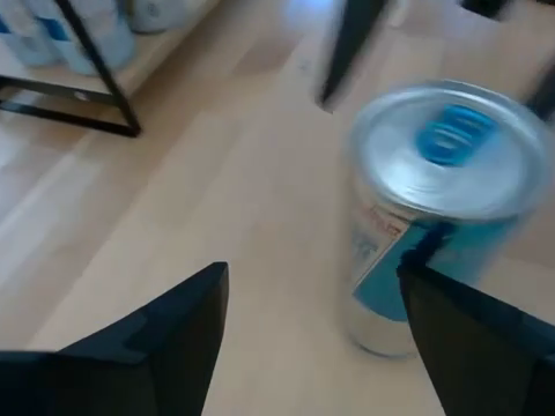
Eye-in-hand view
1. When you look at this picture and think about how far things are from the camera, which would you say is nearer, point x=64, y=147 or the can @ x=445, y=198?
the can @ x=445, y=198
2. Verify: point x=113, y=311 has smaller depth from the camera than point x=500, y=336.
no
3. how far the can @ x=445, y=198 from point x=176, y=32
around 31.9 cm
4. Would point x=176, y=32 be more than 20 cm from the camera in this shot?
yes
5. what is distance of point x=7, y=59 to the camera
around 33.7 cm
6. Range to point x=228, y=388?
around 19.3 cm
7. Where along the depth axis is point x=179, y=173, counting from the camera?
around 29.0 cm
